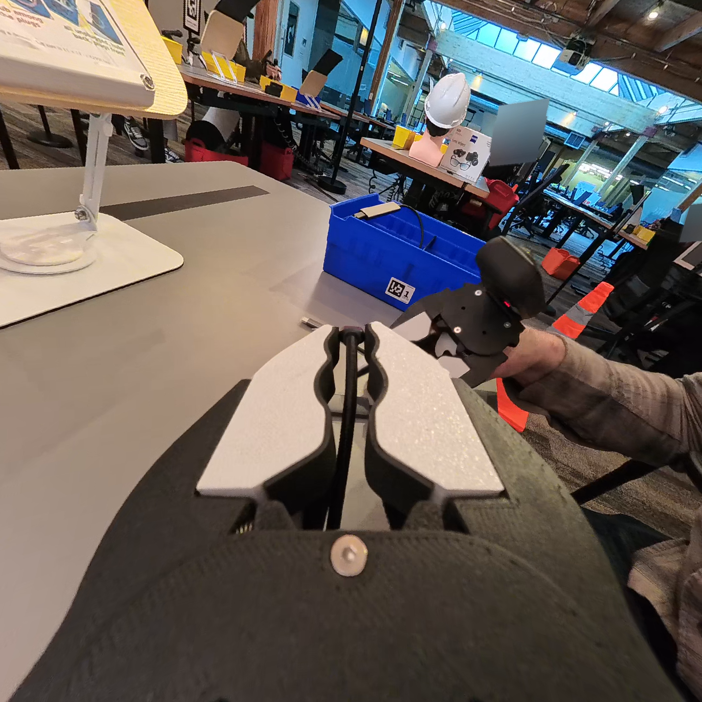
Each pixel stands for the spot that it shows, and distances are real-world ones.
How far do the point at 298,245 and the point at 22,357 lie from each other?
0.401m

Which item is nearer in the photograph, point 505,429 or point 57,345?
point 505,429

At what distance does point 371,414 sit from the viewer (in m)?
0.081

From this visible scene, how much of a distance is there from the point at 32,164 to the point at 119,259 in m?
2.536

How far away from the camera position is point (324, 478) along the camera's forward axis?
73mm

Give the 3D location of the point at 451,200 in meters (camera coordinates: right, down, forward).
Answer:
(0.866, -1.294, 2.533)

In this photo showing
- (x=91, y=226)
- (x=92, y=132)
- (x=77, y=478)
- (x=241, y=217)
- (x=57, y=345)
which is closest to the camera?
(x=77, y=478)

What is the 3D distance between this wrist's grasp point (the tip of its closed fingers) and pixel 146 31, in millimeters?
422

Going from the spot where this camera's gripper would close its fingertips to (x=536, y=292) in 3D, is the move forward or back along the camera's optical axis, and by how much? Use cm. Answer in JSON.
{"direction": "forward", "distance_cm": 7.4}

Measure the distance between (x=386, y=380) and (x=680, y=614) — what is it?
0.323 meters

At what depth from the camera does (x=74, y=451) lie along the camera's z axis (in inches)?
7.66

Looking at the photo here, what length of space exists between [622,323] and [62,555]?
2.721m

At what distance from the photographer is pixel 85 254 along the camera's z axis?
0.328 meters

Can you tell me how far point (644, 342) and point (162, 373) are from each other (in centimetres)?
286.5

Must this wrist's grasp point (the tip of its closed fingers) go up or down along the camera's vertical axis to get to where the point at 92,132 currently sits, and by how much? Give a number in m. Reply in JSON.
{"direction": "up", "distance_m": 0.212}

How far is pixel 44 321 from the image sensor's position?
25.9cm

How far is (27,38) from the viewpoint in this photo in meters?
0.217

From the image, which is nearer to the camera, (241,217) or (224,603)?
(224,603)

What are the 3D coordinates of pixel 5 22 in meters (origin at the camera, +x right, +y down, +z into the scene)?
(-0.245, -0.233, 0.209)

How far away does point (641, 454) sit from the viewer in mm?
348

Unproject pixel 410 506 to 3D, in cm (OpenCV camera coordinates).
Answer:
(1.4, 3.6, 6.9)

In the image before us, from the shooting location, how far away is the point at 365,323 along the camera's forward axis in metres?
0.417

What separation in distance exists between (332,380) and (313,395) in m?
0.017

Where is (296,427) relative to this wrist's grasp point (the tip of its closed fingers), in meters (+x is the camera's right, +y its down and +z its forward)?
(-0.014, 0.031, -0.066)

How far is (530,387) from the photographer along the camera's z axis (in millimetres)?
341

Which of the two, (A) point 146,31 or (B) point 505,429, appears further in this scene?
(A) point 146,31

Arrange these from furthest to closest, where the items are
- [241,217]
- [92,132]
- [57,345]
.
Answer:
1. [241,217]
2. [92,132]
3. [57,345]
